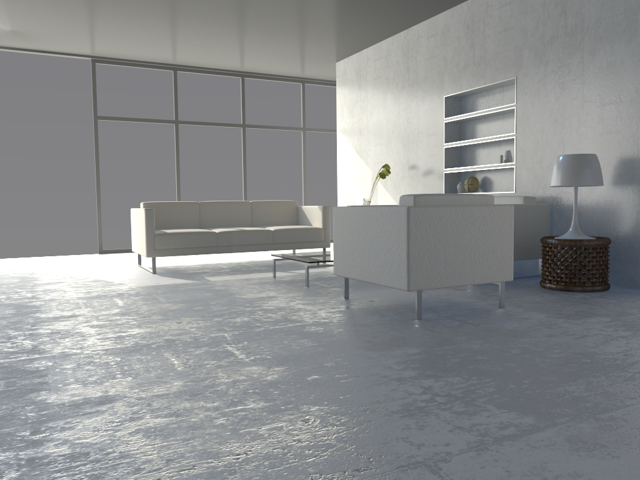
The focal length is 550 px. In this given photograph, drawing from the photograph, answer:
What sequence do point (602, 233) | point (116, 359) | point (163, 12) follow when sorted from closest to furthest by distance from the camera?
point (116, 359)
point (602, 233)
point (163, 12)

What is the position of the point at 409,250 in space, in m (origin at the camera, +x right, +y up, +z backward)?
(0.46, -0.06, -2.83)

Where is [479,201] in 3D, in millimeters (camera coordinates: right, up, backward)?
(895, 216, -3119)

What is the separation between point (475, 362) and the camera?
2122mm

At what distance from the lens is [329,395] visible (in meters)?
1.77

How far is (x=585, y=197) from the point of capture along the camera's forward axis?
4186 millimetres

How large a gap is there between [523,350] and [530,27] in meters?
3.30

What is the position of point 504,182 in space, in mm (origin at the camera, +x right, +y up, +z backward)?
(1724, 534, -5174)

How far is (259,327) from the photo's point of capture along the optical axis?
9.07 feet

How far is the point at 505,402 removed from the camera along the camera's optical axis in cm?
169

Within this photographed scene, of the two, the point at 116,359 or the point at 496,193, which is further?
the point at 496,193

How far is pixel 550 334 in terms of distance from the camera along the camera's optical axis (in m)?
2.56

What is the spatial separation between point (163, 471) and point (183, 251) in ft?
13.0

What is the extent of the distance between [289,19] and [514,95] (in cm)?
237

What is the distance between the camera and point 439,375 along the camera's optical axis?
1966mm

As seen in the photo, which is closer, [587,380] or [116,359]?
[587,380]

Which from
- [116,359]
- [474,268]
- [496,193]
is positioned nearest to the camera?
[116,359]

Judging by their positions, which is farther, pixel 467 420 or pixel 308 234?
pixel 308 234

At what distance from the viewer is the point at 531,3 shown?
179 inches

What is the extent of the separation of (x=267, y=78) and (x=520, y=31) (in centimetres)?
426

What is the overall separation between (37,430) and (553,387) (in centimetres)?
157

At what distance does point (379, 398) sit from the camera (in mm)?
1742

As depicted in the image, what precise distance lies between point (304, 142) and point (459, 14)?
11.7 ft
